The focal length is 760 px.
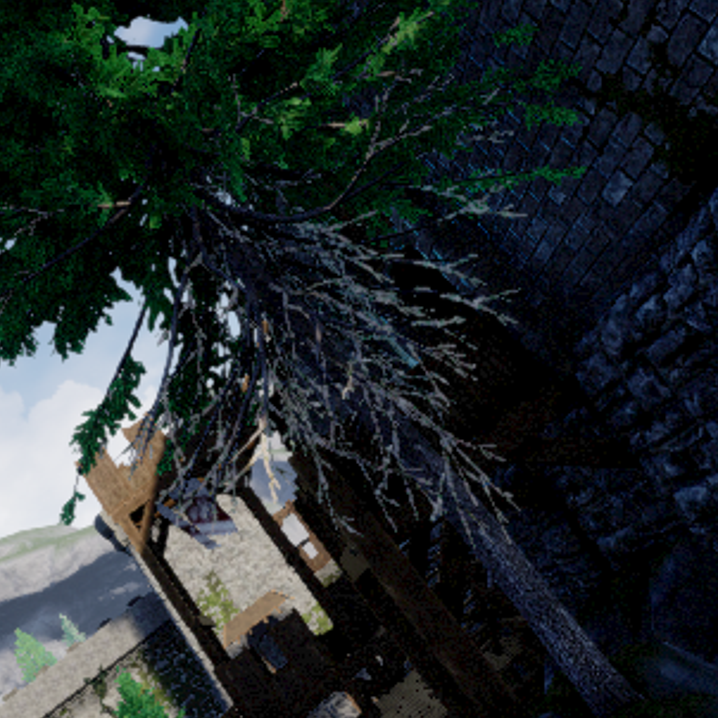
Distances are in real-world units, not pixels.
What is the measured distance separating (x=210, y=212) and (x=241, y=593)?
178 feet

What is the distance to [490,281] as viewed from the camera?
9071 mm

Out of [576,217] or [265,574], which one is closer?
[576,217]

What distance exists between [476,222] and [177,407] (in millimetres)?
4123

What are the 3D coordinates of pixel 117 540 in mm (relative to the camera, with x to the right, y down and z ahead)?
(-18614, 13764, 56139)

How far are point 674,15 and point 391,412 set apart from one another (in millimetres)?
3215

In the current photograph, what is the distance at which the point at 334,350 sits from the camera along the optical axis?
19.5ft

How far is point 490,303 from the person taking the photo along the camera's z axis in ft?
29.5

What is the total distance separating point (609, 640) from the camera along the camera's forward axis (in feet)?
35.4

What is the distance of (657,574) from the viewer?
8.70 meters

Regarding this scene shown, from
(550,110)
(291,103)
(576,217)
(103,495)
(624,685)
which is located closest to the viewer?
(291,103)

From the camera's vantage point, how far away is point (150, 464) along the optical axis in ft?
82.3

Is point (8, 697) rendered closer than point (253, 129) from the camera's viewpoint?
No

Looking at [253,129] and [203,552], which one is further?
[203,552]

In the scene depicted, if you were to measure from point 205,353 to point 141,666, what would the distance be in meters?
57.4

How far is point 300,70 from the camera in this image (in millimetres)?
4992

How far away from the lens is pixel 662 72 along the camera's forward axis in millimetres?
5699

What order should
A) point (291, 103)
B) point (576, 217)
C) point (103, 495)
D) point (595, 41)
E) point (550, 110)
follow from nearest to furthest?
point (291, 103) → point (550, 110) → point (595, 41) → point (576, 217) → point (103, 495)

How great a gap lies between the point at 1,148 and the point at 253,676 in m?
21.9

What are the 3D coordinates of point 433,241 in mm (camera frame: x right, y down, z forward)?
(799, -1407, 9194)

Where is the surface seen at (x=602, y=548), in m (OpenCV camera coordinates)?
(3.08, 2.46, 10.86)

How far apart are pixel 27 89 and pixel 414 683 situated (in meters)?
18.9

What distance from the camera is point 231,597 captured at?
56.1 m
